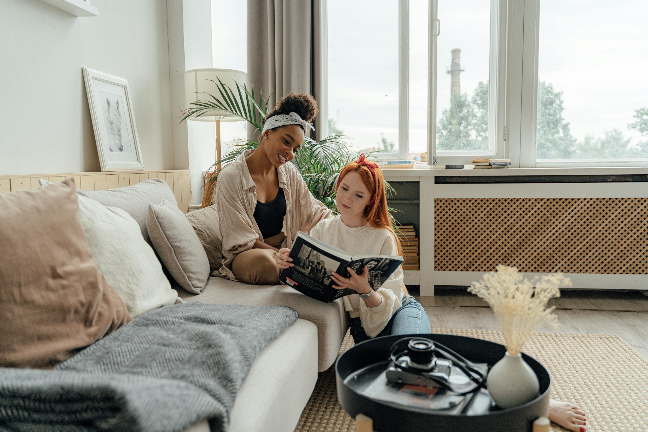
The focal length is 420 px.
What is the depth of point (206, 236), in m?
1.891
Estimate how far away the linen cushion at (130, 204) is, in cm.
157.5
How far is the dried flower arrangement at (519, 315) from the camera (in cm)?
82.3
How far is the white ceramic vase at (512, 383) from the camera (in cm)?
82.7
